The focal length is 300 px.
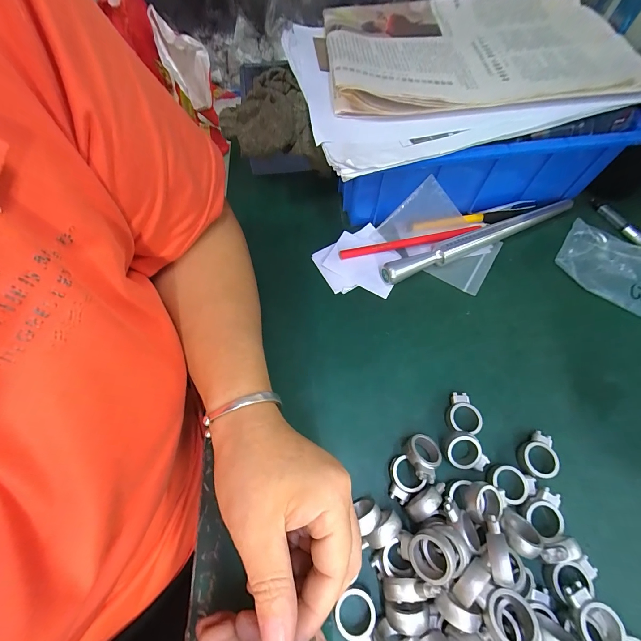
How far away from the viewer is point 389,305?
29.9 cm

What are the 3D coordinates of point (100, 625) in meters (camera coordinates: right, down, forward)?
(-0.171, 0.236, 0.235)

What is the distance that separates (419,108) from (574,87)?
5.24 inches

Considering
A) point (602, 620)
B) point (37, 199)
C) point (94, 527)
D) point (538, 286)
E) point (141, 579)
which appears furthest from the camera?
point (538, 286)

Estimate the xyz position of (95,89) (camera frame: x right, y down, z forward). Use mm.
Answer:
(-95, -98, 128)

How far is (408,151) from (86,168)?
9.31 inches

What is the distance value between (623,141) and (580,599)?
0.368 meters

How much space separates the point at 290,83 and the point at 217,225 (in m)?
0.196

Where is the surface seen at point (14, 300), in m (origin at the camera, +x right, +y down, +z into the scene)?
(-0.117, -0.008, 0.116)

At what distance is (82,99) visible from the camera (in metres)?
0.123

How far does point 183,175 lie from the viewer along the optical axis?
0.189 meters

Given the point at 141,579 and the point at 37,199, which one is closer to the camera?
the point at 37,199

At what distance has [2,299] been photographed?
114mm

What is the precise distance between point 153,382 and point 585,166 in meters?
0.428

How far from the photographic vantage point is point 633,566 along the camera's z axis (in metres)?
0.208

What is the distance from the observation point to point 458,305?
29.8 cm

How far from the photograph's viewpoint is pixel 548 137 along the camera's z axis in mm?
277

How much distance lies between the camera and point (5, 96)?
0.340ft

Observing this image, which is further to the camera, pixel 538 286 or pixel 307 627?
pixel 538 286

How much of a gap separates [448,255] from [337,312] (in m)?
0.126

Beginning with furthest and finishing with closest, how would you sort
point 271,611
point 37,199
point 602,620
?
point 602,620
point 271,611
point 37,199

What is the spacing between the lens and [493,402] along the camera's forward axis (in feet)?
0.837

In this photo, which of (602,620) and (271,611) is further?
(602,620)
